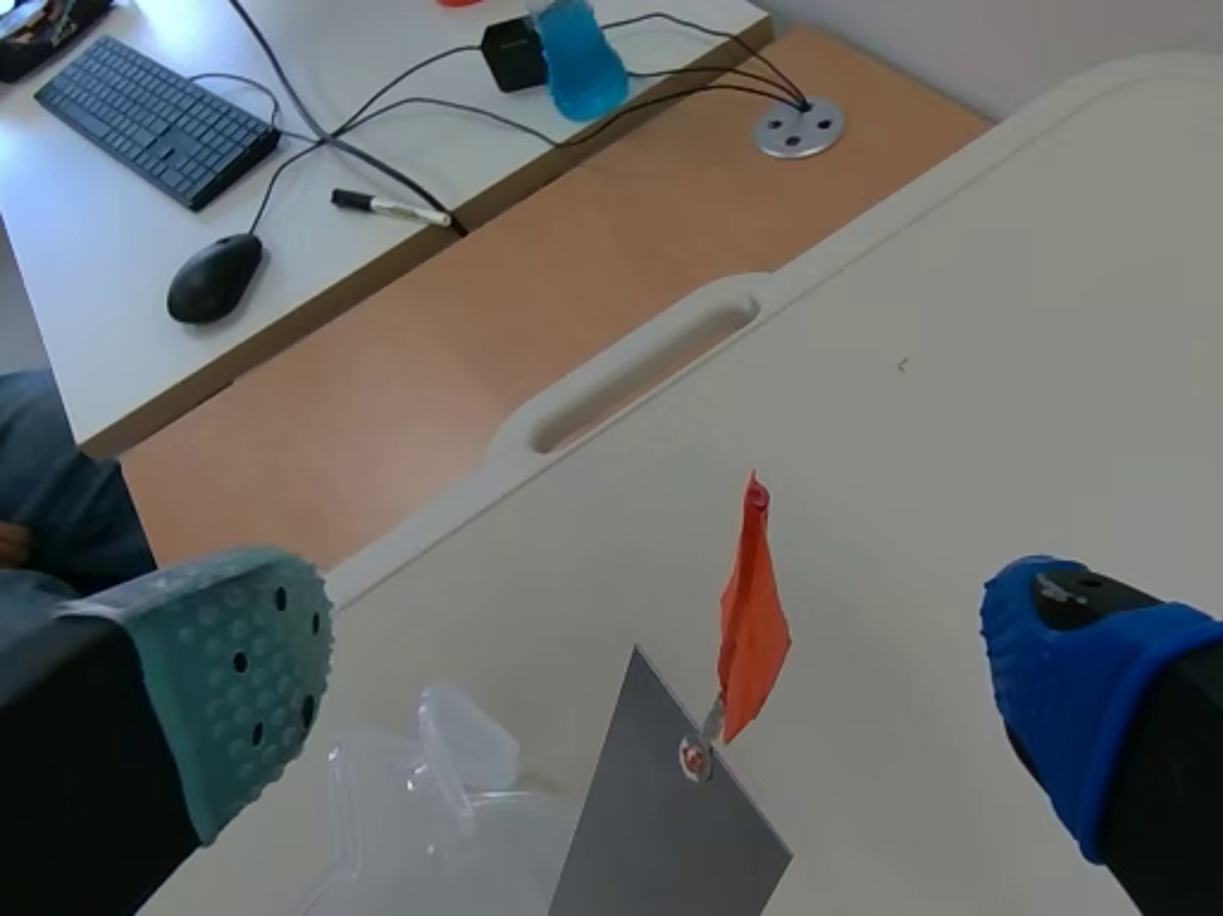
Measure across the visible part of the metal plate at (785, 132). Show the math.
Real size ≈ 7.2 cm
Edges: (756, 127), (842, 127)
Apparent size = 842 − 756 = 86 px
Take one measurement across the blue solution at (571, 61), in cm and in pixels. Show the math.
Real size ≈ 5.5 cm
Edges: (550, 72), (607, 43)
Apparent size = √((607 − 550)² + (72 − 43)²) = 64 px
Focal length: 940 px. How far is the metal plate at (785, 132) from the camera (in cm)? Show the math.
Distance from the camera = focal length × real size ÷ apparent size = 940 × 7.2 ÷ 86 = 78.7 cm
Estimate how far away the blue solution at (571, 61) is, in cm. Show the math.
Distance from the camera = focal length × real size ÷ apparent size = 940 × 5.5 ÷ 64 = 80.8 cm
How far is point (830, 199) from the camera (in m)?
0.705
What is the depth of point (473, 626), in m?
0.312
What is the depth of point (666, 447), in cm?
33.4
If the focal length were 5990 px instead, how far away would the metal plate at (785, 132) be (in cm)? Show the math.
Distance from the camera = focal length × real size ÷ apparent size = 5990 × 7.2 ÷ 86 = 501.5 cm
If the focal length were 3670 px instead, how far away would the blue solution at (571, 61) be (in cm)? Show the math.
Distance from the camera = focal length × real size ÷ apparent size = 3670 × 5.5 ÷ 64 = 315.4 cm
